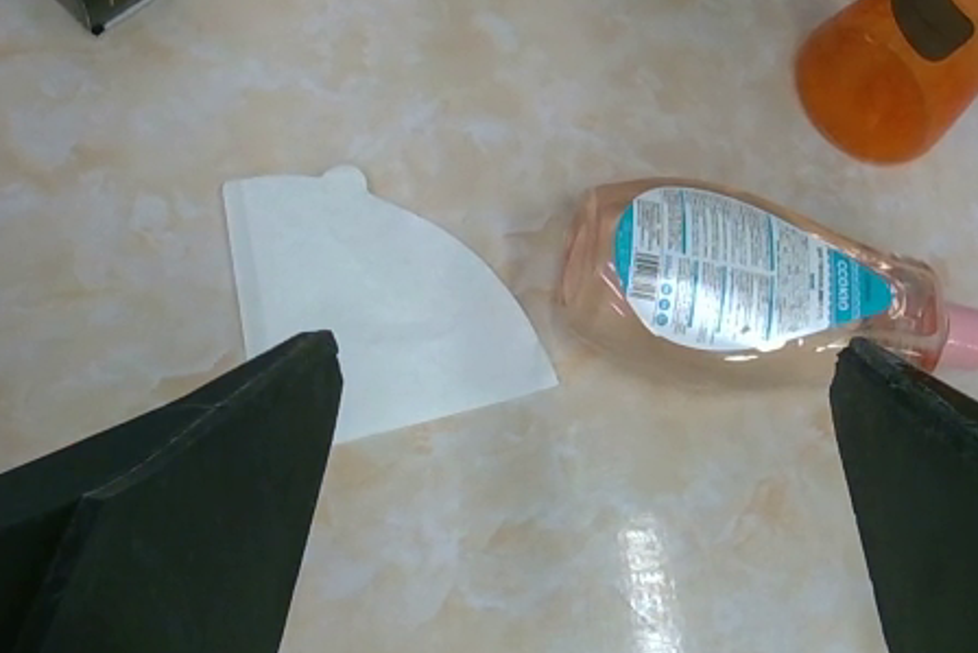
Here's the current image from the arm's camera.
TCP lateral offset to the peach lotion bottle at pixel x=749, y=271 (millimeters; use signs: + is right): 69
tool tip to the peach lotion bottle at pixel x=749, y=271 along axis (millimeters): 136
